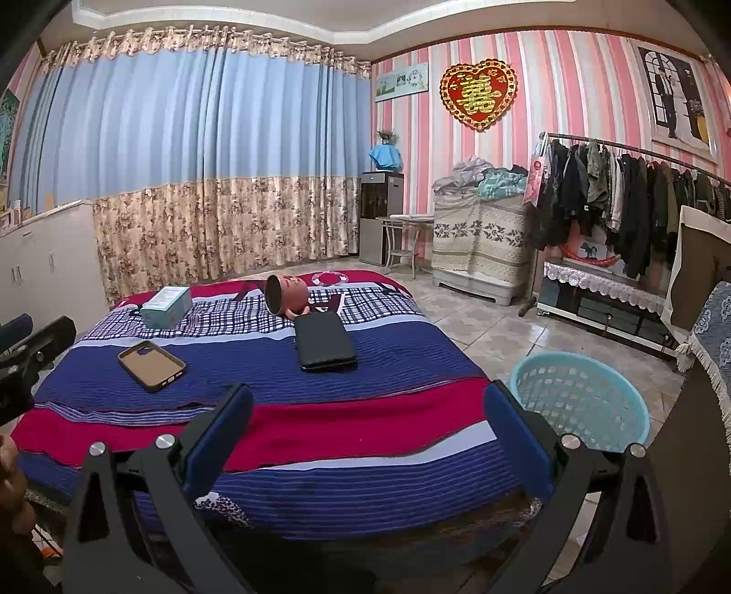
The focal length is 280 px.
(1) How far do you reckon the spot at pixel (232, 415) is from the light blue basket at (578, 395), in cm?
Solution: Approx. 54.3 cm
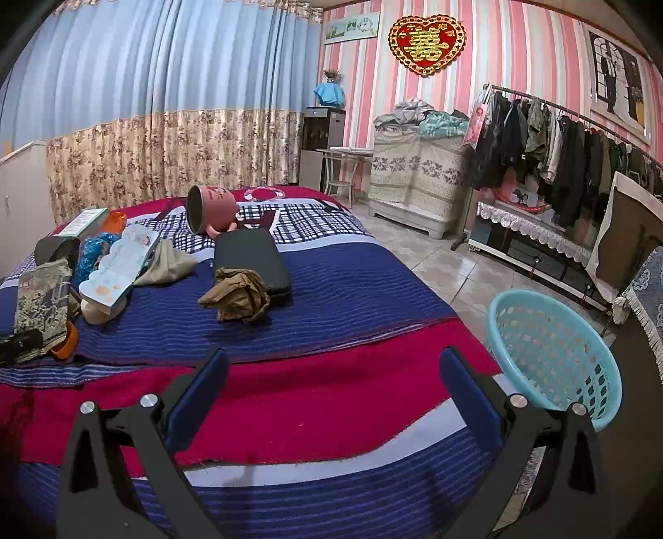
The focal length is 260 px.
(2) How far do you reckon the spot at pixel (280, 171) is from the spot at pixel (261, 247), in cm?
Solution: Approx. 282.7 cm
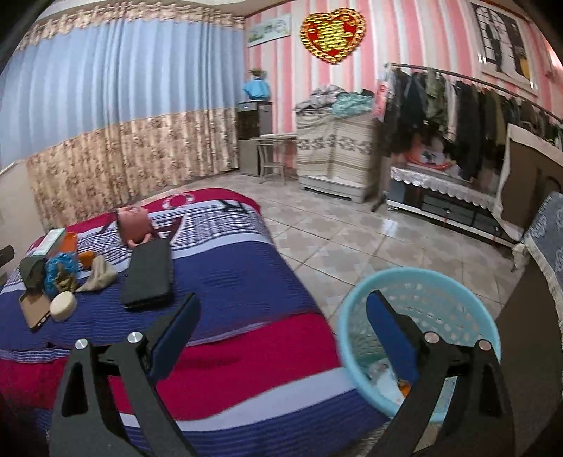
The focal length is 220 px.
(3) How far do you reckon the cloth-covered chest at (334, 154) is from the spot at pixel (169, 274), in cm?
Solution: Approx. 187.3 cm
